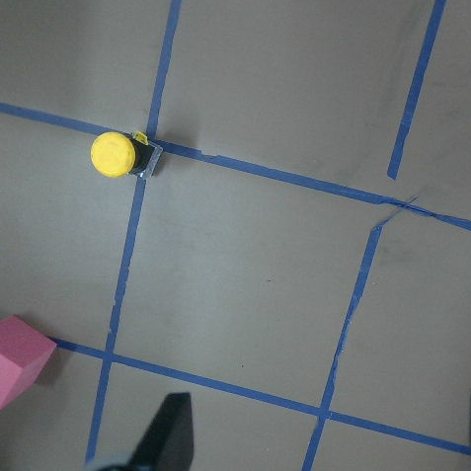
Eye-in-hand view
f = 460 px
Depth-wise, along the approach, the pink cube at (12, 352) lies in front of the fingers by 0.290 meters.
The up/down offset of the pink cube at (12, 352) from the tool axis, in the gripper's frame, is 0.091 meters down.
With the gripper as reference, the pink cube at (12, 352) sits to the left.
